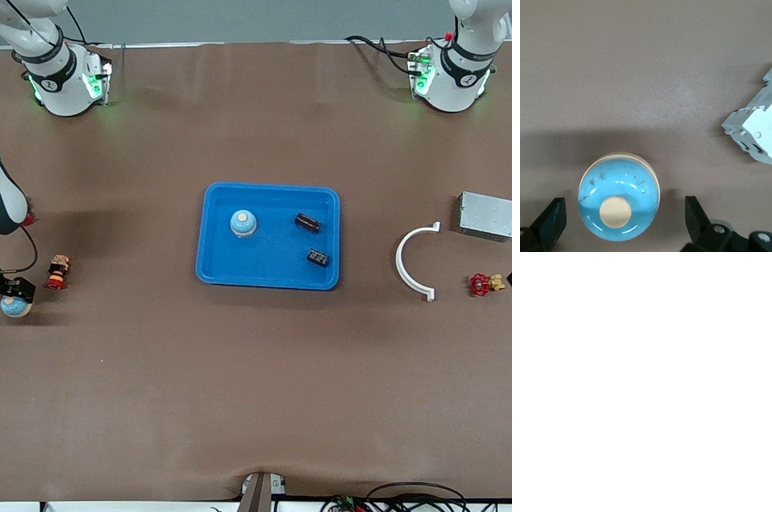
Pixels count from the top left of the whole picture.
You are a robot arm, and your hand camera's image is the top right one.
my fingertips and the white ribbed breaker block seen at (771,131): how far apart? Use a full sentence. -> The gap from the gripper tips to the white ribbed breaker block seen at (771,131) is around 11.8 centimetres.
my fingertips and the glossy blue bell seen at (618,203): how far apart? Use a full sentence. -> The gap from the gripper tips to the glossy blue bell seen at (618,203) is around 4.0 centimetres.
